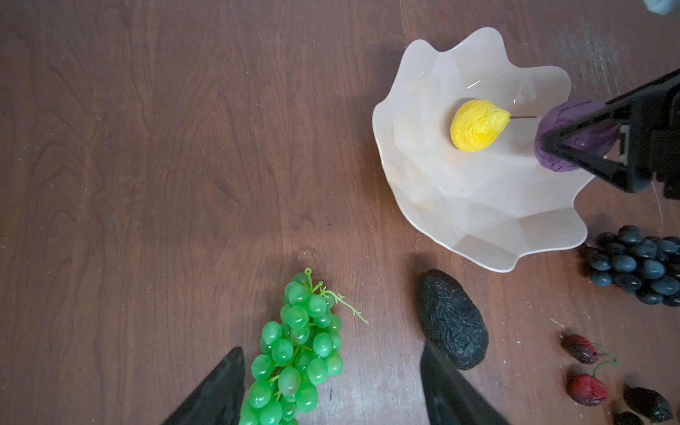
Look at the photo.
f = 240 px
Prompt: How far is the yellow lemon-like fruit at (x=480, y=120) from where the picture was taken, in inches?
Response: 10.6 inches

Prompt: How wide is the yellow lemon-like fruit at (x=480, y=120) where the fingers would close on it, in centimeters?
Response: 5.2 centimeters

